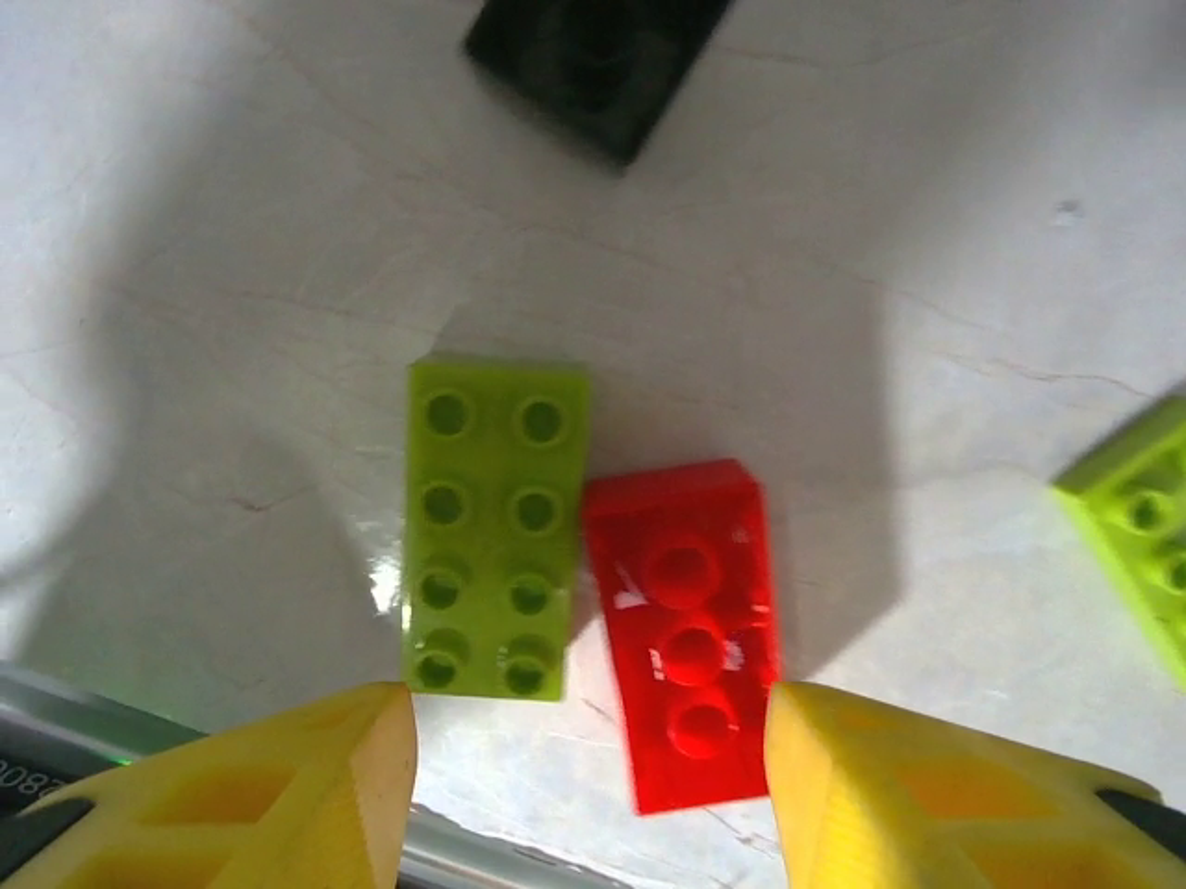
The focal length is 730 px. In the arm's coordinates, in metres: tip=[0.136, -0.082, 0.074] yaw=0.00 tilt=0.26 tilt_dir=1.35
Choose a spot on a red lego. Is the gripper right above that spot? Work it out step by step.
Red lego: pixel (684, 628)
Going straight down, the gripper lands at: (572, 591)
Offset right in the picture ~ 0.021 m
Offset up in the picture ~ -0.008 m
Picture right, in the arm's axes = (cos(yaw), sin(yaw)) = (cos(0.00), sin(0.00)) = (1.000, 0.000)
Picture up, in the arm's axes = (-sin(yaw), cos(yaw)) = (0.000, 1.000)
Move = offset right * picture right + offset up * picture up = 0.021 * (1.000, 0.000) + (-0.008) * (0.000, 1.000) = (0.021, -0.008) m
Target = tip + move = (0.136, -0.082) + (0.021, -0.008) = (0.157, -0.090) m
Distance to move = sqrt(0.021**2 + (-0.008)**2) = 0.022 m
Lined up (within 0.02 m)? 0.022 >= 0.02, so no
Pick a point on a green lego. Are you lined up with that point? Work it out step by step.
Green lego: pixel (1142, 528)
Going straight down, the gripper lands at: (572, 591)
Offset right in the picture ~ 0.111 m
Offset up in the picture ~ 0.008 m
Picture right, in the arm's axes = (cos(yaw), sin(yaw)) = (cos(0.00), sin(0.00)) = (1.000, 0.000)
Picture up, in the arm's axes = (-sin(yaw), cos(yaw)) = (0.000, 1.000)
Move = offset right * picture right + offset up * picture up = 0.111 * (1.000, 0.000) + 0.008 * (0.000, 1.000) = (0.111, 0.008) m
Target = tip + move = (0.136, -0.082) + (0.111, 0.008) = (0.247, -0.074) m
Distance to move = sqrt(0.111**2 + 0.008**2) = 0.111 m
Lined up (within 0.02 m)? 0.111 >= 0.02, so no
